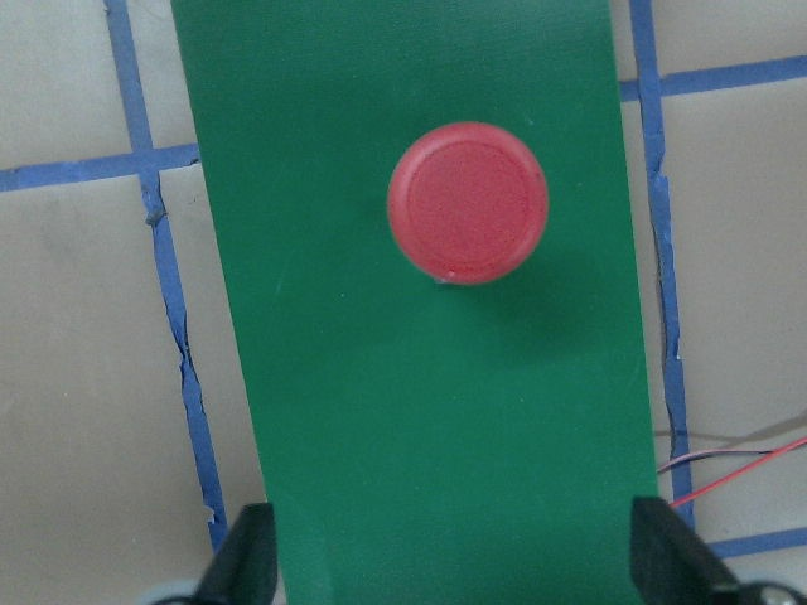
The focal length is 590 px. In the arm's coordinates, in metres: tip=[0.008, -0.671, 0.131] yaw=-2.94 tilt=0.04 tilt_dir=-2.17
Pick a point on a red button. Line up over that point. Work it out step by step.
Red button: at (469, 198)
Going straight down, the gripper lands at: (432, 439)
Offset right in the picture ~ 0.010 m
Offset up in the picture ~ 0.087 m
Picture right, in the arm's axes = (cos(yaw), sin(yaw)) = (cos(-2.94), sin(-2.94)) = (-0.980, -0.200)
Picture up, in the arm's axes = (-sin(yaw), cos(yaw)) = (0.200, -0.980)
Move = offset right * picture right + offset up * picture up = 0.010 * (-0.980, -0.200) + 0.087 * (0.200, -0.980) = (0.008, -0.087) m
Goal = tip + move = (0.008, -0.671) + (0.008, -0.087) = (0.016, -0.758) m
Length of the move = sqrt(0.008**2 + (-0.087)**2) = 0.087 m
Lined up before the move (within 0.02 m)? 0.087 >= 0.02, so no
